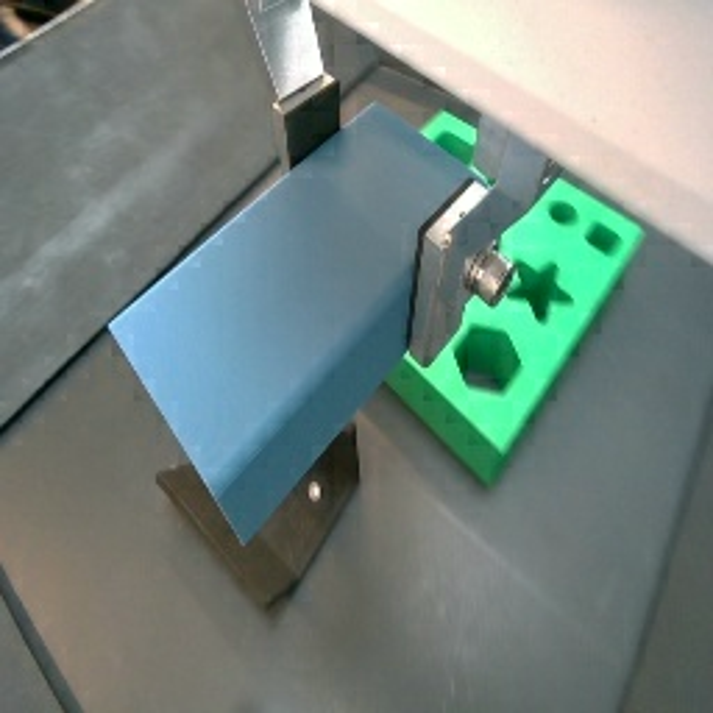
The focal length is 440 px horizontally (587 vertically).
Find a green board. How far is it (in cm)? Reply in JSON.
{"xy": [569, 252], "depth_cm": 38.8}
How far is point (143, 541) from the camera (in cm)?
34.9
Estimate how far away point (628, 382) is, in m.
0.380
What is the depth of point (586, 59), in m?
0.061
